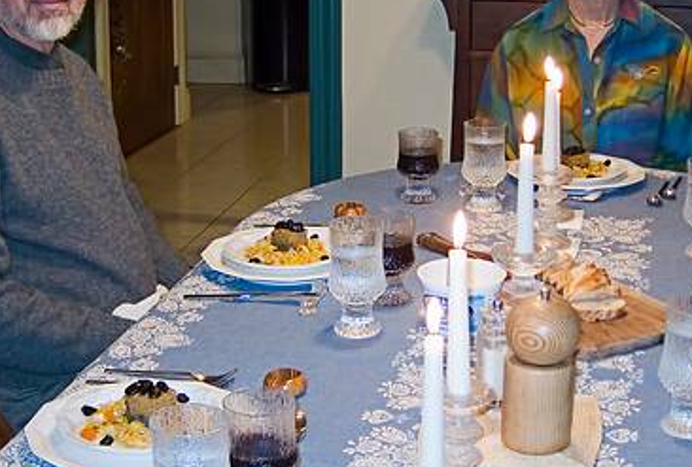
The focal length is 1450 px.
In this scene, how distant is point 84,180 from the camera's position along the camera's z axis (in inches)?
100.0

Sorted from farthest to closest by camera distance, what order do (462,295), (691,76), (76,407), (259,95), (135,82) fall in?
1. (259,95)
2. (135,82)
3. (691,76)
4. (76,407)
5. (462,295)

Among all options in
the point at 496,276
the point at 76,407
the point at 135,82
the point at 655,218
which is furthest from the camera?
the point at 135,82

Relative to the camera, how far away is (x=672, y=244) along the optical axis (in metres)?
2.37

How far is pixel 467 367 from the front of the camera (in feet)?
4.54

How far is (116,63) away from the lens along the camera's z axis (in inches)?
236

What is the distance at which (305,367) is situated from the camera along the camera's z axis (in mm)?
1858

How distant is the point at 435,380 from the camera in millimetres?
1284

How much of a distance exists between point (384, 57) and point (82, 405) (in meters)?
3.03

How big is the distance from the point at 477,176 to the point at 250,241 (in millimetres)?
458

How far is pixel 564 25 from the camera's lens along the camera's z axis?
3.10 meters

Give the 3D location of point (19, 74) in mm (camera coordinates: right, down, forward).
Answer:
(-559, -273, 2499)

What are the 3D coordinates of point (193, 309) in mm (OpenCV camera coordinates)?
(-217, 107, 2087)

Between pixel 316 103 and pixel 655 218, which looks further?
pixel 316 103

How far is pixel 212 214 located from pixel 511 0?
73.1 inches

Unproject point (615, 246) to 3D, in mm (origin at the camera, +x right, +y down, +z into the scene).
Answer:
(442, 22, 2357)

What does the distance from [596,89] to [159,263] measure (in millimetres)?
1001

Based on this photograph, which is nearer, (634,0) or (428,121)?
(634,0)

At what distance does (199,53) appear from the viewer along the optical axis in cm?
811

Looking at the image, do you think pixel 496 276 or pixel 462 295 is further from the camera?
pixel 496 276

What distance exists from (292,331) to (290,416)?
0.51 m

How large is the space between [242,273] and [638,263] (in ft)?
2.04

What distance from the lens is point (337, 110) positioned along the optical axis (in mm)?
4675
